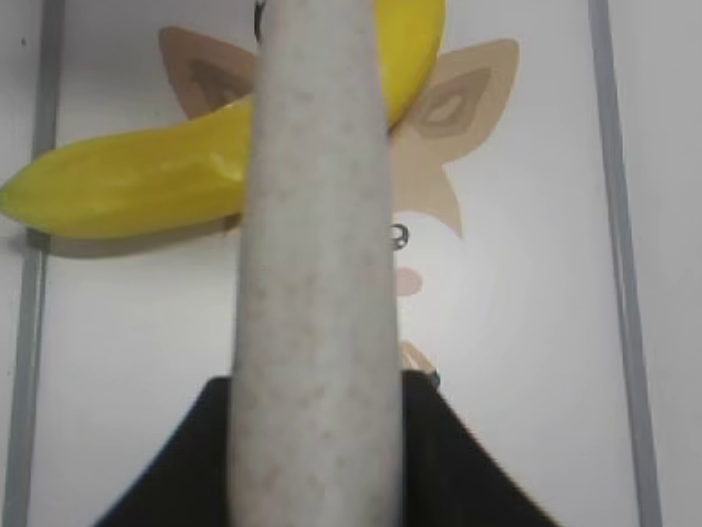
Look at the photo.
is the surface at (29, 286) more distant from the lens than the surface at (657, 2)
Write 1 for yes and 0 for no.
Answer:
0
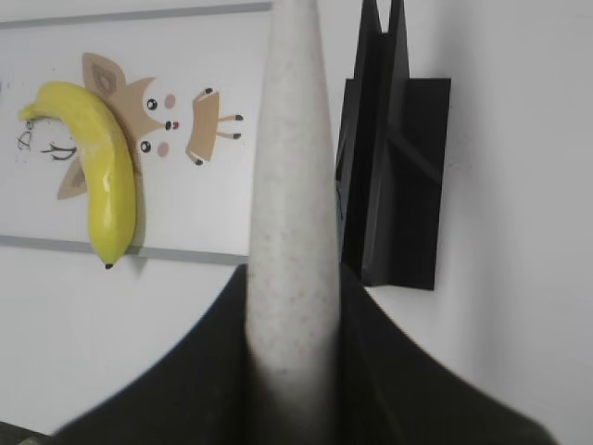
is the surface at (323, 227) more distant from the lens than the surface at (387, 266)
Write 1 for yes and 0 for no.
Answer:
0
